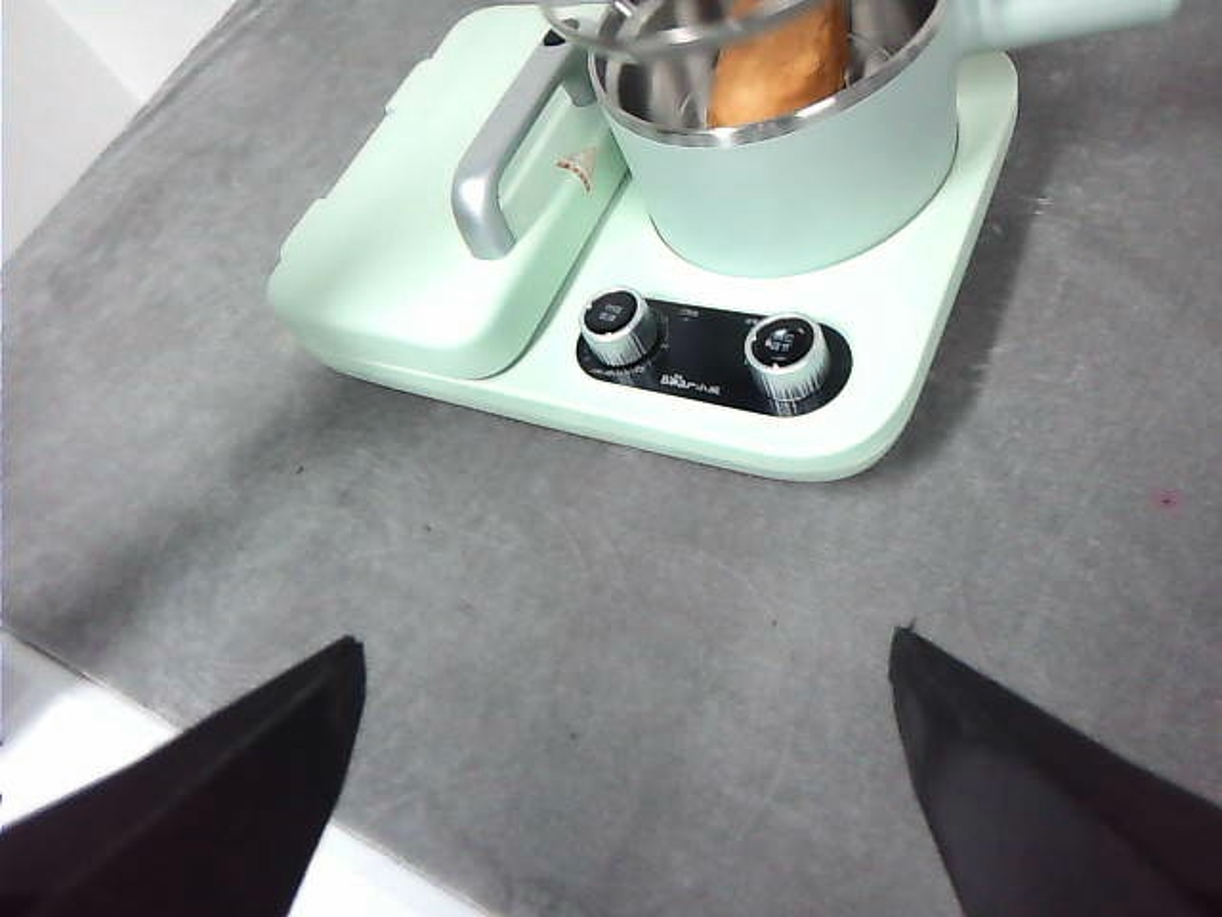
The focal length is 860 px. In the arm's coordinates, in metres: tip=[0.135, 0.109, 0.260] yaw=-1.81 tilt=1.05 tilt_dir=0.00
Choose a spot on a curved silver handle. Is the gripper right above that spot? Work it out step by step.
Curved silver handle: at (558, 65)
Spot straight below the gripper: (890, 916)
Error right in the picture ~ -0.076 m
Error up in the picture ~ 0.356 m
Picture right, in the arm's axes = (cos(yaw), sin(yaw)) = (cos(-1.81), sin(-1.81)) = (-0.237, -0.972)
Picture up, in the arm's axes = (-sin(yaw), cos(yaw)) = (0.972, -0.237)
Move = error right * picture right + error up * picture up = -0.076 * (-0.237, -0.972) + 0.356 * (0.972, -0.237) = (0.364, -0.010) m
Goal = tip + move = (0.135, 0.109) + (0.364, -0.010) = (0.499, 0.099) m
Length of the move = sqrt(0.364**2 + (-0.010)**2) = 0.364 m
Lined up (within 0.02 m)? 0.364 >= 0.02, so no
